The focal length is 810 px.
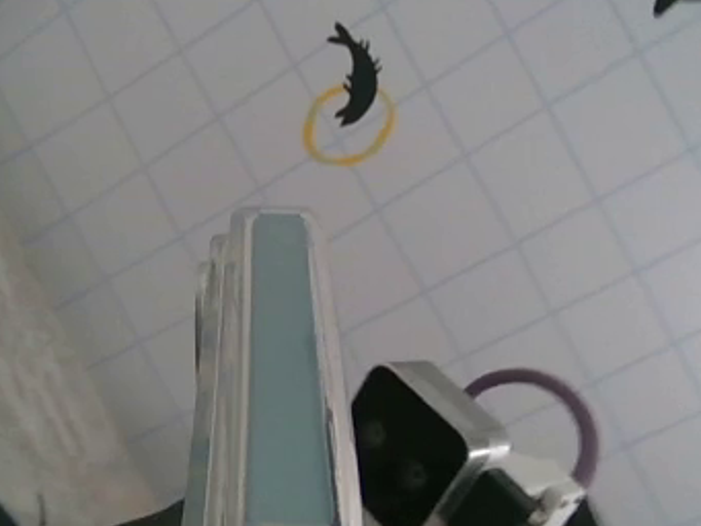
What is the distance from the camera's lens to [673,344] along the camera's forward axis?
686 millimetres

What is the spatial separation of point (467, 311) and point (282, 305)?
626 millimetres

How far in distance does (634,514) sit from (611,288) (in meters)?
0.194

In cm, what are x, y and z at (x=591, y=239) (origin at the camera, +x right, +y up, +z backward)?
(19.3, 1.9, -68.6)

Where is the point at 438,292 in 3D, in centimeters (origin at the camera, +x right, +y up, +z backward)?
(7.4, -2.6, -70.5)

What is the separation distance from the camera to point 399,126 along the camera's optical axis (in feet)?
2.285

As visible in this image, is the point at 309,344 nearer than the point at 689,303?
Yes

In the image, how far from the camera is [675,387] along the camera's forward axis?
68.9 cm

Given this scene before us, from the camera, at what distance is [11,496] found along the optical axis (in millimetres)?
508

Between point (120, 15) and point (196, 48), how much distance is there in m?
0.079

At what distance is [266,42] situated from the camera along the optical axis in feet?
2.307

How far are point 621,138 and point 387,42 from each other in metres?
0.204

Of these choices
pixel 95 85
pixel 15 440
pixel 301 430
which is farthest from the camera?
pixel 95 85

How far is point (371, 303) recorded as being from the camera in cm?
71.3

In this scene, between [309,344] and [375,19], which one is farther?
[375,19]

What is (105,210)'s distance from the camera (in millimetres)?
735

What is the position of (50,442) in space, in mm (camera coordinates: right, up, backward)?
(-224, -134, -575)

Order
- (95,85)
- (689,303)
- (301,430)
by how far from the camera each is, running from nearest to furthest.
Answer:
(301,430) < (689,303) < (95,85)

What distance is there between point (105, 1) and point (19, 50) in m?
0.097

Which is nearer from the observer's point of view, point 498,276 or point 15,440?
point 15,440

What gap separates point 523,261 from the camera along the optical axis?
69.4 cm

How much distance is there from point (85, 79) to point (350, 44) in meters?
0.245

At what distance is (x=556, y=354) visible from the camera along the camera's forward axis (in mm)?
698
